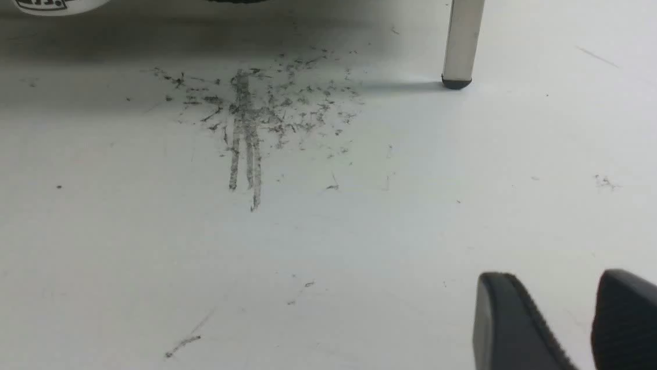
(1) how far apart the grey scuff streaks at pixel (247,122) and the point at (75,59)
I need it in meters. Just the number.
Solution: 0.186
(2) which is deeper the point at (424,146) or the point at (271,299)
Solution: point at (424,146)
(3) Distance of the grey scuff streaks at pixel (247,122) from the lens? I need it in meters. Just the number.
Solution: 0.381
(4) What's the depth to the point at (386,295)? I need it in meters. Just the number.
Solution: 0.270
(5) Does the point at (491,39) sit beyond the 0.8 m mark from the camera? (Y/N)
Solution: N
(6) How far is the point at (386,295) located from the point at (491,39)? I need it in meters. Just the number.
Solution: 0.273
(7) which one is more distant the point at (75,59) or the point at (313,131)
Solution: point at (75,59)
